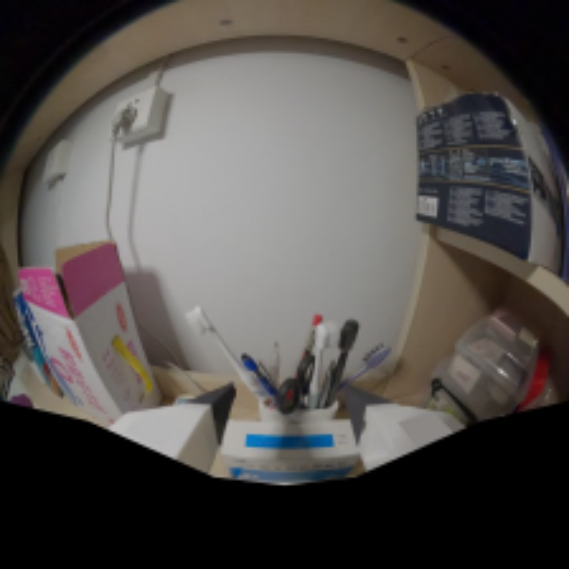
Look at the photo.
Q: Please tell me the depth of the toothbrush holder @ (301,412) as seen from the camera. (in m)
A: about 0.21 m
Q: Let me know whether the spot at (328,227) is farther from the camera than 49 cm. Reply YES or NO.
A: NO
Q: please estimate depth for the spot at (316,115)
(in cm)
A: about 25 cm
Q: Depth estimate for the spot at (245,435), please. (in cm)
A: about 19 cm
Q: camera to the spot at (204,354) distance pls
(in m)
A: about 0.38 m
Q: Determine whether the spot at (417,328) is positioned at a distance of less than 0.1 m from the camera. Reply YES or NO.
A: NO
